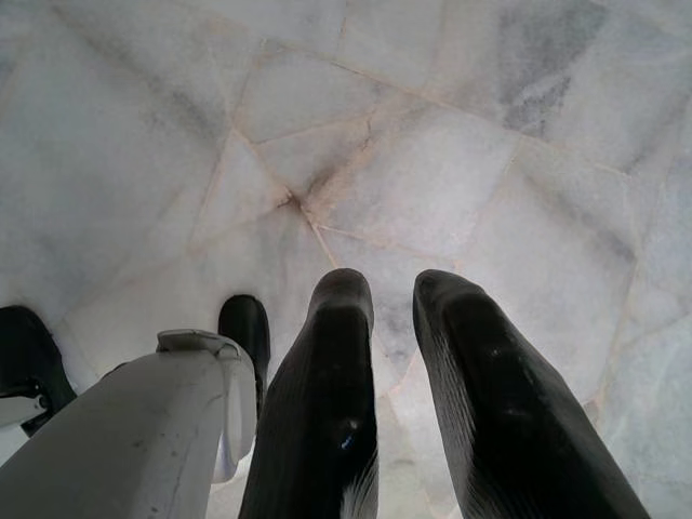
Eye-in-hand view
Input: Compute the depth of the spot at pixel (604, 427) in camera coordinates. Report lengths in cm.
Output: 69.4
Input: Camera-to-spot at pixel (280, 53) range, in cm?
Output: 64.2
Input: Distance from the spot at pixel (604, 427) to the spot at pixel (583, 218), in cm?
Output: 33.7
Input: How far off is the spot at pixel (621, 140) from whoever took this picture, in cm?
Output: 70.0
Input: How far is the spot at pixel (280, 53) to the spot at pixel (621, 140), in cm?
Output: 55.6
